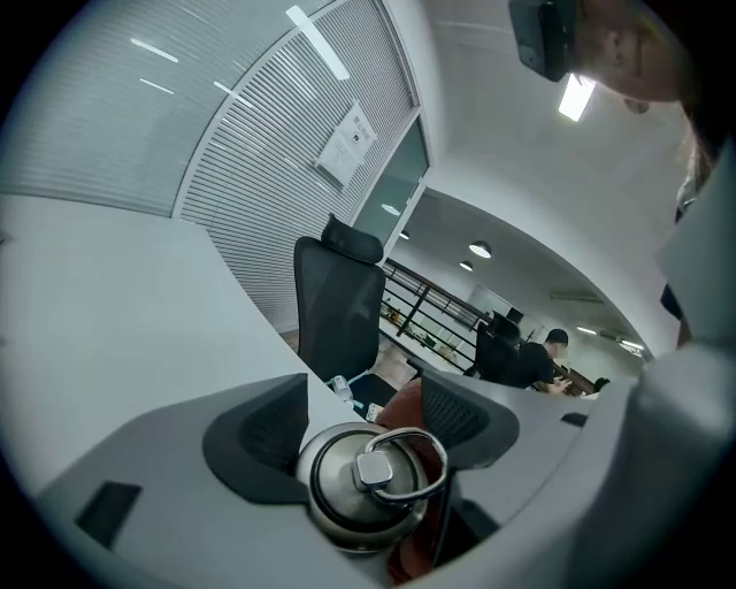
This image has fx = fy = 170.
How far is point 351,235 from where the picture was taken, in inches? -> 30.0 in
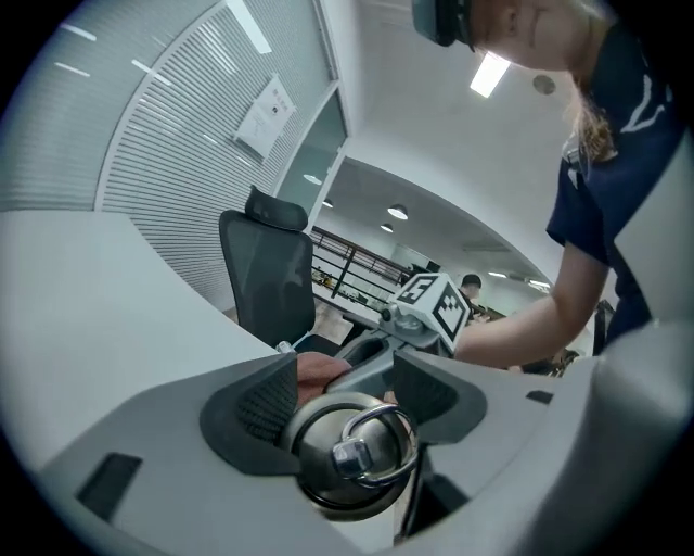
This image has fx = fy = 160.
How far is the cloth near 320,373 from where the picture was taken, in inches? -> 5.7 in
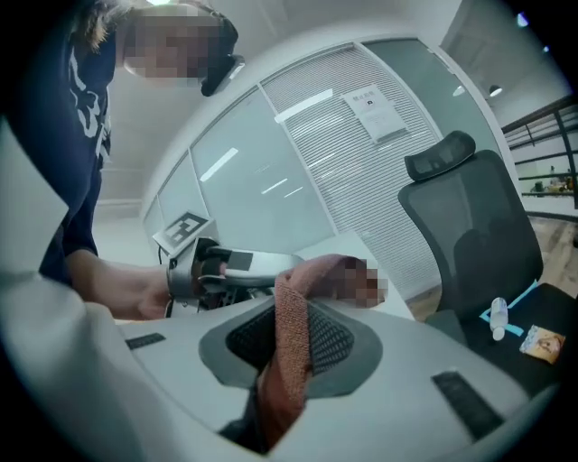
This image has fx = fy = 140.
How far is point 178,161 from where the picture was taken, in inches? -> 55.8 in
